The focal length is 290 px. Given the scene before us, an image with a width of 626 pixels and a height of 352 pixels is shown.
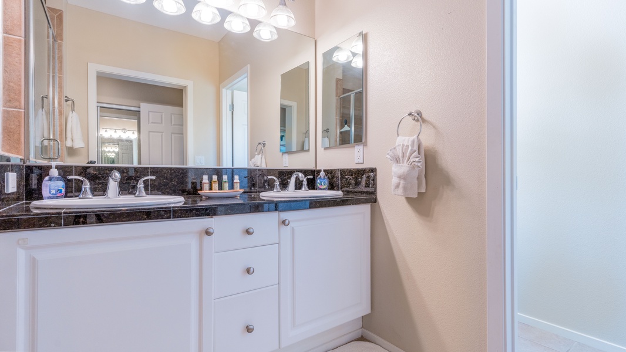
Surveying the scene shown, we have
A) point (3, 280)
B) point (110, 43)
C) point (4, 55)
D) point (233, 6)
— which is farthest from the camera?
point (233, 6)

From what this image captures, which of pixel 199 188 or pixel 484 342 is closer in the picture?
pixel 484 342

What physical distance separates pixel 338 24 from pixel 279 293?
1.74 meters

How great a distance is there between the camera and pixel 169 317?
3.47 ft

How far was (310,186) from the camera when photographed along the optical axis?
211cm

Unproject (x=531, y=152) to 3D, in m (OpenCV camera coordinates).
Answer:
(1.51, -0.16, 2.00)

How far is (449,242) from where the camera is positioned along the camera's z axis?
1.34 metres

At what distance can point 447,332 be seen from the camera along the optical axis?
4.40 feet

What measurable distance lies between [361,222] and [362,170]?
33 cm

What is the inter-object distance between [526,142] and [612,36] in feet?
2.33

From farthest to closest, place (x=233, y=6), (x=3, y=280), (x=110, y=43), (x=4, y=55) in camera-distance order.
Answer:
(x=233, y=6) → (x=110, y=43) → (x=4, y=55) → (x=3, y=280)

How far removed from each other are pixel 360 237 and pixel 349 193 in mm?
281

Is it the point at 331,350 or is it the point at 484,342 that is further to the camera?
the point at 331,350

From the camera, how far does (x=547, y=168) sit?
1921 mm

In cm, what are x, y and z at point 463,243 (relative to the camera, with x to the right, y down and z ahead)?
(67, 30, 129)

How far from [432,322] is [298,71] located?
180 cm

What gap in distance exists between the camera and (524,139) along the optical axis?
2.04m

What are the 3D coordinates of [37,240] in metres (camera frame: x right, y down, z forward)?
(-0.82, 0.19, 0.86)

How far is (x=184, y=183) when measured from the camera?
1618mm

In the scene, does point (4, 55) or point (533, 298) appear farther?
point (533, 298)

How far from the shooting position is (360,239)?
1.67m

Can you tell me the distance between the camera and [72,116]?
140 centimetres

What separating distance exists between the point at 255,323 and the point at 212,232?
0.47 m
